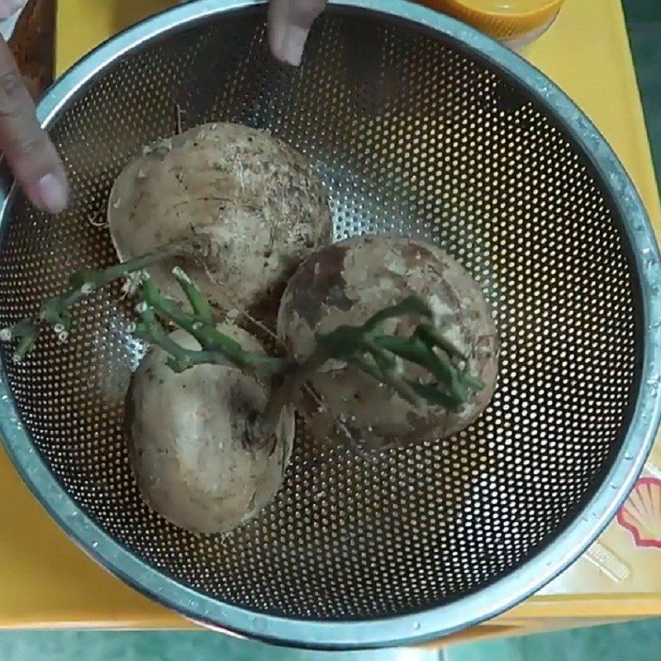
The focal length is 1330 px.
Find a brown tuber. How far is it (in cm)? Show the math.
Location: (363, 297)
Edge pixels: (338, 244), (439, 437)
Span in pixels = √((439 - 338)² + (437 - 244)²) = 218 px
Real span ≈ 9.7 cm
Depth = focal length × real span / span in pixels = 1330 × 9.7 / 218 = 59.2 cm
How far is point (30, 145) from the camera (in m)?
0.593
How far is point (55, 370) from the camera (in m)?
0.637
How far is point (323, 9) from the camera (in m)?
0.641
